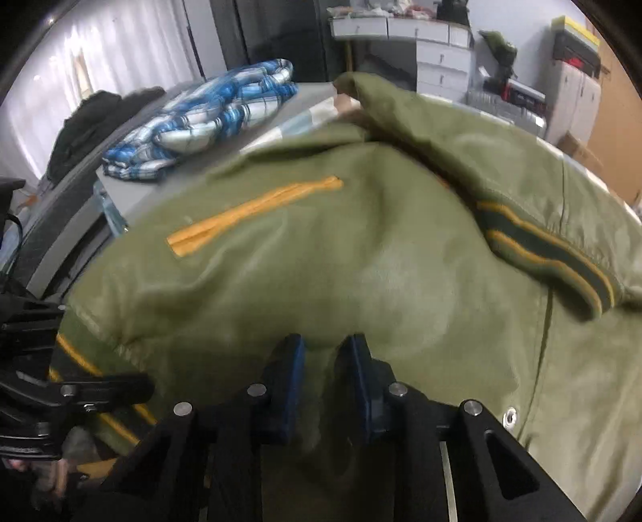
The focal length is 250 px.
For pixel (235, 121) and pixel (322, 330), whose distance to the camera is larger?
pixel (235, 121)
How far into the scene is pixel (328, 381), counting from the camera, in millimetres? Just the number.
105
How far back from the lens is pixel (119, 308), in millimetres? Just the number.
103
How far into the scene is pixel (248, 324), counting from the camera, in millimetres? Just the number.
117
